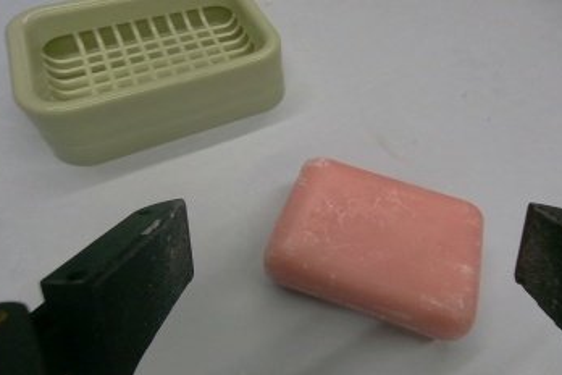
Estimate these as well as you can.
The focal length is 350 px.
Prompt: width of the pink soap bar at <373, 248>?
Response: 52 millimetres

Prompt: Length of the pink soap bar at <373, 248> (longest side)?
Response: 74 millimetres

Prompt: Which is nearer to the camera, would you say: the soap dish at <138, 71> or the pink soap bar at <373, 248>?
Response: the pink soap bar

